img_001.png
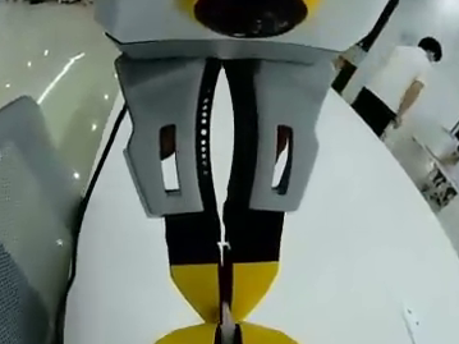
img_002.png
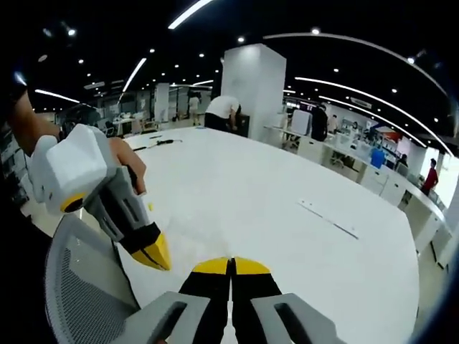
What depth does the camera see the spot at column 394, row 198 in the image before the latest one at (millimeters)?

709

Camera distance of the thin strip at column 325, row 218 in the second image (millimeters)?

421

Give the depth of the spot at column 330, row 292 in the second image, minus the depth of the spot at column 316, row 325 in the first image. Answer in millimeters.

-109

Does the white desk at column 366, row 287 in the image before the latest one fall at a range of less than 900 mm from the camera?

yes

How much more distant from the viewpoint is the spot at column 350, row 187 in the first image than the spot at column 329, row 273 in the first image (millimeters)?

232

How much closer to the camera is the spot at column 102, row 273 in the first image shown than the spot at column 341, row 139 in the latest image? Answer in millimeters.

1565

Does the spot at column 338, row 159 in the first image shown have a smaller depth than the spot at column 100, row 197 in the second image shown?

no

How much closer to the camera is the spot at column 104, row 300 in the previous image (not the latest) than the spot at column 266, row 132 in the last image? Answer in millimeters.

2440

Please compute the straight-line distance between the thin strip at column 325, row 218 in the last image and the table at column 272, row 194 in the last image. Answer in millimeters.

212

